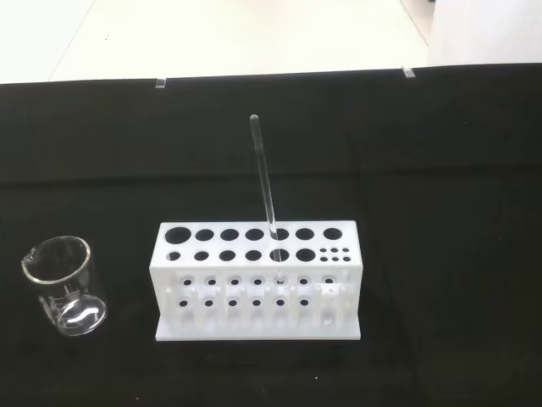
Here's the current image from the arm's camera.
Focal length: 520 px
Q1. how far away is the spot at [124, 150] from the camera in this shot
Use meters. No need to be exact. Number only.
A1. 0.87

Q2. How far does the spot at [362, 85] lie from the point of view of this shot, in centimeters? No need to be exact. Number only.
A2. 103

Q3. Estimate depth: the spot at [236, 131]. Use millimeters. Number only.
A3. 906

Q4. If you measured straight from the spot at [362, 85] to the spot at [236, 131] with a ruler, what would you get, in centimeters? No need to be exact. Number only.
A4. 29

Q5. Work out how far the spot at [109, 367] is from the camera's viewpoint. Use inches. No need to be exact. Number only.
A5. 22

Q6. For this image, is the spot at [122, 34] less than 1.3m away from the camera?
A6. No

